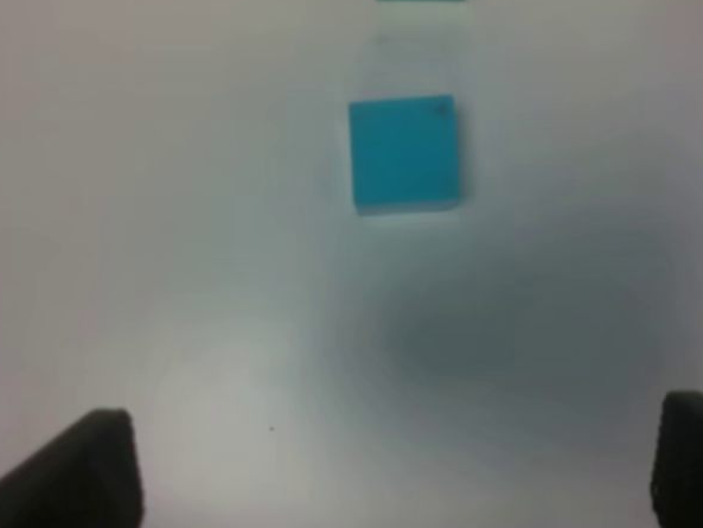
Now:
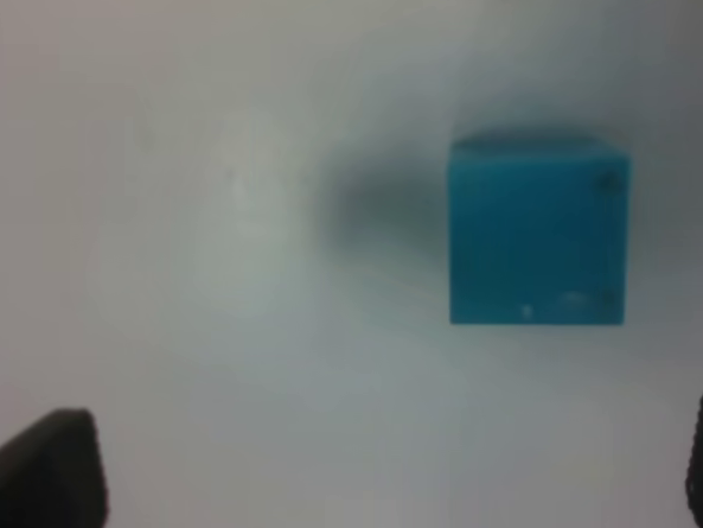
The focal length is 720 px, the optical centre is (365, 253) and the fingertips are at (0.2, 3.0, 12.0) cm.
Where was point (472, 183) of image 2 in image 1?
[363, 114]
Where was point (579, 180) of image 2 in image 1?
[425, 110]
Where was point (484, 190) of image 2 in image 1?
[371, 118]
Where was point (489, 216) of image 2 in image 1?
[374, 133]
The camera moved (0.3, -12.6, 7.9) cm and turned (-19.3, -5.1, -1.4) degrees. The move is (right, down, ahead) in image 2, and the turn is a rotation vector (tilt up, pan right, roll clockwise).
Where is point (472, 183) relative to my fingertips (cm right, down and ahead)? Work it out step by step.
Same point in image 1: (363, 114)
Lens distortion: small
Without the rotation = (363, 114) rotated by (19.3, 5.1, 1.4) degrees = (439, -167)
Shift in y = -167 − 183 = -350 px
Pixels from centre = -167 − 253 = -420 px
Depth = (focal length × move down − pixels from centre × move ahead) ÷ shift = (720 × (-12.6) − (-420) × 7.9) ÷ (-350) = (-9072 − (-3318)) ÷ (-350) = -5754 ÷ (-350) = 16.4 cm
Right of the camera = (x − centre x) × depth ÷ focal length = (472 − 365) × 16.4 ÷ 720 = 2.4 cm
Down from the camera = (y − centre y) × depth ÷ focal length = (183 − 253) × 16.4 ÷ 720 = -1.6 cm
Offset = (right, down, depth) − fingertips = (2.4, -1.6, 16.4) − (0.2, 3.0, 12.0) = (2.2, -4.6, 4.4) cm
Between the fingers? no
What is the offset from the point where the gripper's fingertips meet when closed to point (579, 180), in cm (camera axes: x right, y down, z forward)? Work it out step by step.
Same point in image 1: (425, 110)
Lens distortion: small
Without the rotation = (425, 110) rotated by (19.3, 5.1, 1.4) degrees = (511, -173)
Shift in y = -173 − 180 = -353 px
Pixels from centre = -173 − 253 = -426 px
Depth = (focal length × move down − pixels from centre × move ahead) ÷ shift = (720 × (-12.6) − (-426) × 7.9) ÷ (-353) = (-9072 − (-3365.4)) ÷ (-353) = -5706.6 ÷ (-353) = 16.2 cm
Right of the camera = (x − centre x) × depth ÷ focal length = (579 − 365) × 16.2 ÷ 720 = 4.8 cm
Down from the camera = (y − centre y) × depth ÷ focal length = (180 − 253) × 16.2 ÷ 720 = -1.6 cm
Offset = (right, down, depth) − fingertips = (4.8, -1.6, 16.2) − (0.2, 3.0, 12.0) = (4.6, -4.6, 4.2) cm
Between the fingers? no
